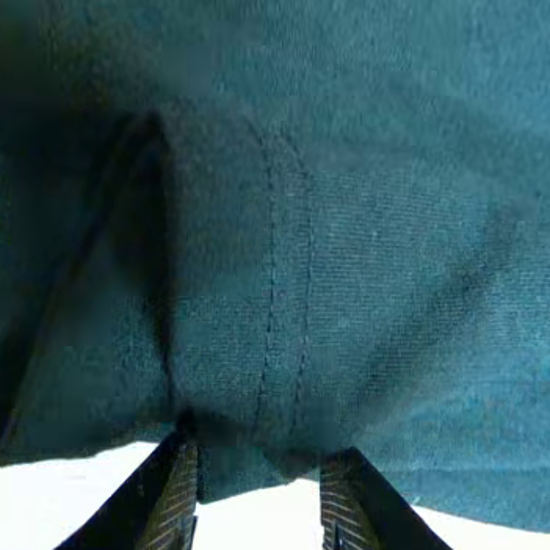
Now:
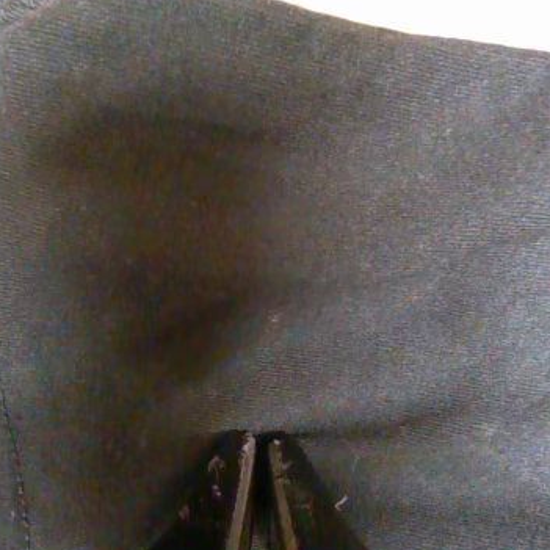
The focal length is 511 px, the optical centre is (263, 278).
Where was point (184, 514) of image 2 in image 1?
on the gripper
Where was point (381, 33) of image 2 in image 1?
out of view
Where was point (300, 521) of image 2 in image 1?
on the gripper
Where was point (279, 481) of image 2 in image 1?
on the gripper
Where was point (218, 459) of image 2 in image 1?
on the gripper
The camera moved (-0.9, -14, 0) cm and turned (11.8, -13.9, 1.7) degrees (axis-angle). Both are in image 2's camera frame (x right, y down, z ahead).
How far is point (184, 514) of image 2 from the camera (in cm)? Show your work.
Same point in image 1: it moves with the camera, so can't triangulate
Estimated depth ≈ 6.3 cm
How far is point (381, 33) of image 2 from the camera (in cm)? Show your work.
Same point in image 1: out of view, so can't triangulate
Estimated depth ≈ 10.2 cm
